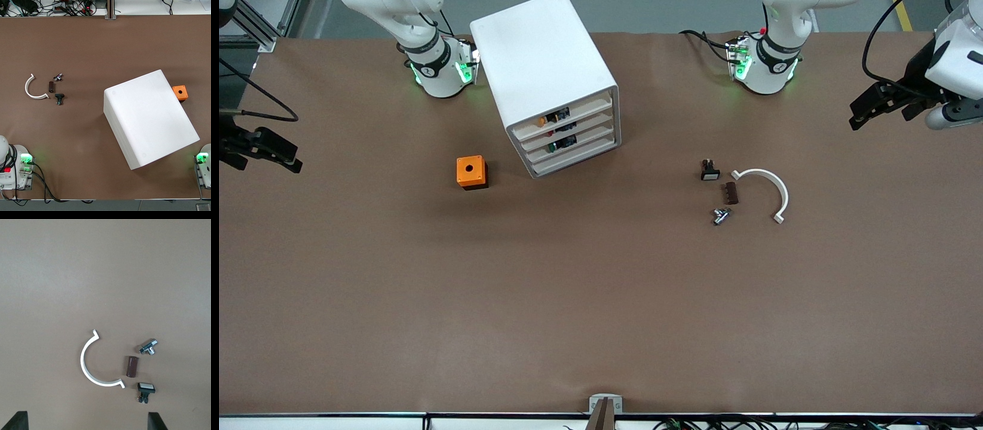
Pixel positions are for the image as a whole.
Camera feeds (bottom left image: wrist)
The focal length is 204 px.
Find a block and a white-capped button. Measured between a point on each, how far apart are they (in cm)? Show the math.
Block: pixel (132, 365), depth ≈ 61.0 cm
White-capped button: pixel (145, 389), depth ≈ 61.3 cm
Offset across the image ≈ 8.2 cm
Depth offset = 61.3 − 61.0 = 0.3 cm
Distance = √(offset across the image² + depth offset²) = √(8.2² + 0.3²) = 8.2 cm
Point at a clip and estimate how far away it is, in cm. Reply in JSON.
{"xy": [84, 365], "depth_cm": 62.0}
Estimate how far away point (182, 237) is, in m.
0.564
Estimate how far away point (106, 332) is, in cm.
61.9
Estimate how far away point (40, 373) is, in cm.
64.9
